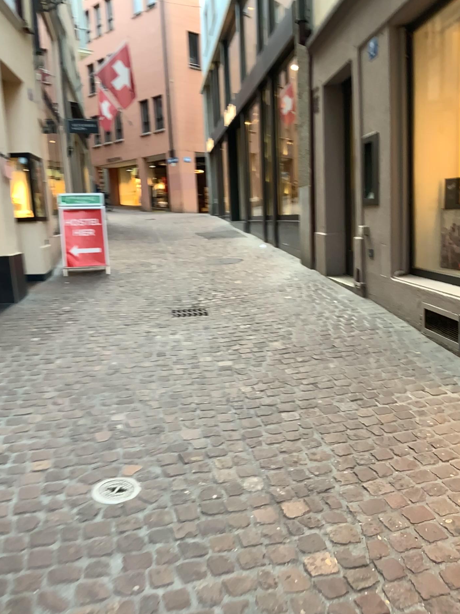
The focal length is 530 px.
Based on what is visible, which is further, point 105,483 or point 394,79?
point 394,79

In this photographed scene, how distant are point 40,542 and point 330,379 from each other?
206 centimetres

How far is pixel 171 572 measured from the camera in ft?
5.89

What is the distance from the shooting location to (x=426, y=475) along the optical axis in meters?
2.29

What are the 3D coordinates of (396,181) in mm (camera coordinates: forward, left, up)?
(4609, -1456, 1096)

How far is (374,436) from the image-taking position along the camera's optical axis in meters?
2.66

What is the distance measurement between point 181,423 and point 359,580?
1.38 meters

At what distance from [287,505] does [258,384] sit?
4.31ft

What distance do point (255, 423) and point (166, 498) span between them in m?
0.80

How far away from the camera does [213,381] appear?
3512mm

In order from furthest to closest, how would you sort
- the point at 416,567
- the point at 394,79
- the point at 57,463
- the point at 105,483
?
the point at 394,79 > the point at 57,463 > the point at 105,483 > the point at 416,567

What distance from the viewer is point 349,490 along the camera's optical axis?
7.34 ft

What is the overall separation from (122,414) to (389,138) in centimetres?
325

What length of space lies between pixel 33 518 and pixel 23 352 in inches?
90.7

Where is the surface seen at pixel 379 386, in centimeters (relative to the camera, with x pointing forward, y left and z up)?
(327, -92, -49)

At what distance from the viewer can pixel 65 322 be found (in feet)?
16.3

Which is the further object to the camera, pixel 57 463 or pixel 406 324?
pixel 406 324

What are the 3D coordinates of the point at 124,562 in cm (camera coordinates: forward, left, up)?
(184, 37, -89)

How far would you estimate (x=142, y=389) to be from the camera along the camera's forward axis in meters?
3.41

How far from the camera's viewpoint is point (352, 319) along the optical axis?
480 centimetres

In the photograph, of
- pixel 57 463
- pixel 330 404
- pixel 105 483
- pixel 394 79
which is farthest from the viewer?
pixel 394 79

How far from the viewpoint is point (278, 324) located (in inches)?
186

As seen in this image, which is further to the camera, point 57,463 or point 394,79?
point 394,79
